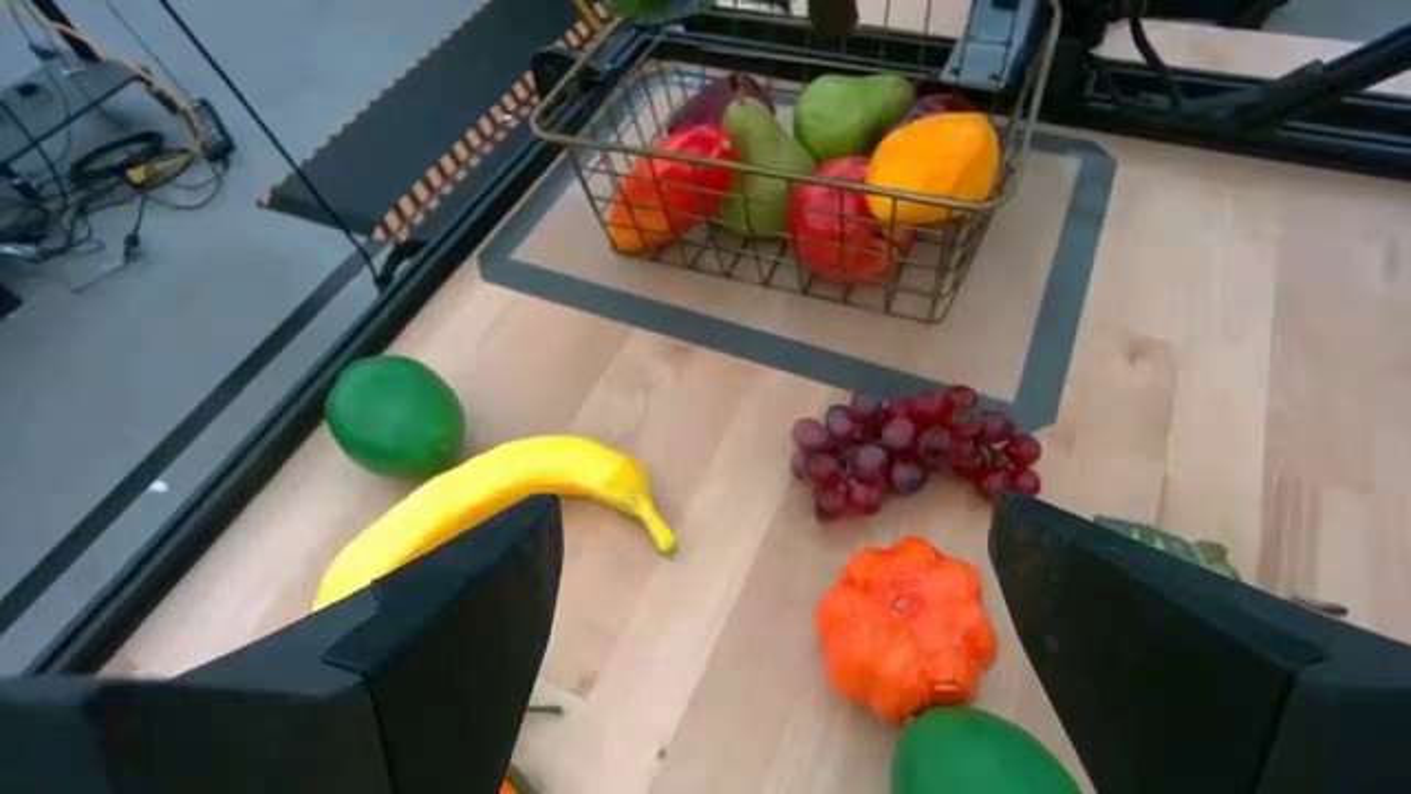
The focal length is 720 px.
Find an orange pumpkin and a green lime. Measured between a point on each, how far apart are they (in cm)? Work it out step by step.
Orange pumpkin: at (905, 625), depth ~ 29.8 cm
Green lime: at (393, 415), depth ~ 39.1 cm
Difference in the image plane ~ 27.0 cm
Depth difference = 39.1 - 29.8 = 9.3 cm
Distance = sqrt(difference in the image plane**2 + depth difference**2) = sqrt(27.0**2 + 9.3**2) = 28.6 cm
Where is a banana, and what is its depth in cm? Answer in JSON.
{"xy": [541, 464], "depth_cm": 39.3}
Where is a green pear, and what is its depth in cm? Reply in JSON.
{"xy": [849, 109], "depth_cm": 49.2}
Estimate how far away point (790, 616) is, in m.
0.362
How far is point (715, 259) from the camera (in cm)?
51.5
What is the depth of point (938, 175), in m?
0.379
